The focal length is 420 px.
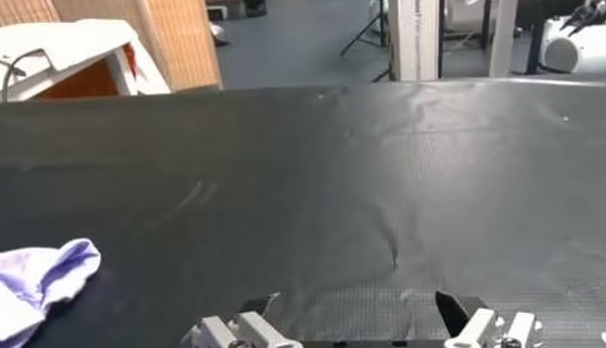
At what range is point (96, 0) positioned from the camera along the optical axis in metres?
2.115

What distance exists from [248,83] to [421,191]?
9.049 feet

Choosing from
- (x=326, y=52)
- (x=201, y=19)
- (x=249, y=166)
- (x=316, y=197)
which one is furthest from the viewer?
(x=326, y=52)

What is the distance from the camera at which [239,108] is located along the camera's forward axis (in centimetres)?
54.6

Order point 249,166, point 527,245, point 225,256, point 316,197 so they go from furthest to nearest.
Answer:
point 249,166
point 316,197
point 225,256
point 527,245

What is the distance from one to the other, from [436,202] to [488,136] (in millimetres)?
123

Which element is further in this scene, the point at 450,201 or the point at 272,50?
the point at 272,50

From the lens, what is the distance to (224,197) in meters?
0.382

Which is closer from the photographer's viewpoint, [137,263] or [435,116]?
[137,263]

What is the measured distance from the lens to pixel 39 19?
2.194 m

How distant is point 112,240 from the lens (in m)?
0.352

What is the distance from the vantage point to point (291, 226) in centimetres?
33.3

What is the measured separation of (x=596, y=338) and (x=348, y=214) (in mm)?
188

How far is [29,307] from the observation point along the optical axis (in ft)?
0.910

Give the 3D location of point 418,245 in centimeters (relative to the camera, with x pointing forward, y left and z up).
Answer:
(29.2, -8.4, -5.2)

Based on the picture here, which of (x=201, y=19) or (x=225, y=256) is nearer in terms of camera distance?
(x=225, y=256)

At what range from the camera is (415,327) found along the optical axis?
23.5 centimetres

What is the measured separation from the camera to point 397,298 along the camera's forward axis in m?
0.255

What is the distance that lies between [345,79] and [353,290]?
265.1 centimetres

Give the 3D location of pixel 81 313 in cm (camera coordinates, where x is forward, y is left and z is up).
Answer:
(28.8, 15.1, -9.5)

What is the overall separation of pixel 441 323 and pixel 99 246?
0.274m

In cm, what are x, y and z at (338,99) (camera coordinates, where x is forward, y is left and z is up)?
(52.6, -4.6, 9.2)

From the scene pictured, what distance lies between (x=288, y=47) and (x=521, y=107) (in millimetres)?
3349
